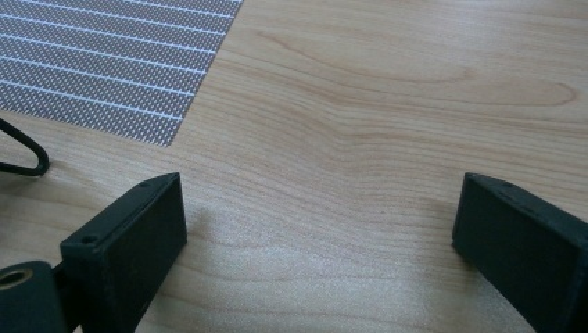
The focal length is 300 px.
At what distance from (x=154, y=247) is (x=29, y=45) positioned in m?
0.136

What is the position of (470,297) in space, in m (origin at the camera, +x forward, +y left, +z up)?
(0.090, -0.054, -0.040)

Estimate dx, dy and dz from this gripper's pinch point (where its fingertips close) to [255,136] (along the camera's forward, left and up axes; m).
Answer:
(0.004, 0.023, 0.018)

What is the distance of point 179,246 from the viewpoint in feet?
0.289

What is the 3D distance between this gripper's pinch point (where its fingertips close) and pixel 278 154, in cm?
1.8

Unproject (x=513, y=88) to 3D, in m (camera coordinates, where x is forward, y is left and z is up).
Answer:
(0.127, -0.094, 0.033)

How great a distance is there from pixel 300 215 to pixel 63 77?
0.120 m

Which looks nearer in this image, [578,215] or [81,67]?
[578,215]

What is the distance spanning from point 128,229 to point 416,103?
112mm

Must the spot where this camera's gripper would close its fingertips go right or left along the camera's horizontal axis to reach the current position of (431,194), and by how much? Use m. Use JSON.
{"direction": "right", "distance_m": 0.040}

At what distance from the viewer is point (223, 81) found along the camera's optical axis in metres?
0.129

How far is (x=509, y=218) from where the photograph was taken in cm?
6.7

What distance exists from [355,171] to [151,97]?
0.088 meters

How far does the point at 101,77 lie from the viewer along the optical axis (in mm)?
130

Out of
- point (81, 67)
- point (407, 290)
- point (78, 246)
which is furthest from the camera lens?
point (81, 67)

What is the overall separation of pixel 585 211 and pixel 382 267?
0.246ft

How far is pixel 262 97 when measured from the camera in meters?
0.125

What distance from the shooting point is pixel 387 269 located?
0.094 metres

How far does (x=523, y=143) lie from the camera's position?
4.53 inches

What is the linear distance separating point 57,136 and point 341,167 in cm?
11.1

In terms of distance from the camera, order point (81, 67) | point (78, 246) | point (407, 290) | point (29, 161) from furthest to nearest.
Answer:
point (81, 67), point (29, 161), point (407, 290), point (78, 246)

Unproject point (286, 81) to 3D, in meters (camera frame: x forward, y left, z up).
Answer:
(0.129, 0.003, 0.036)

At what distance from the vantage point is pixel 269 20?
0.481 feet

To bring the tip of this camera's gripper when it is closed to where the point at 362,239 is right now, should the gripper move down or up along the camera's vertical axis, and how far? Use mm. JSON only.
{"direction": "down", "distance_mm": 17}

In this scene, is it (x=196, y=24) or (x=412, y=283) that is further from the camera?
(x=196, y=24)

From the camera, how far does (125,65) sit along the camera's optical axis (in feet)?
0.437

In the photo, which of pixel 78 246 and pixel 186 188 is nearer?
pixel 78 246
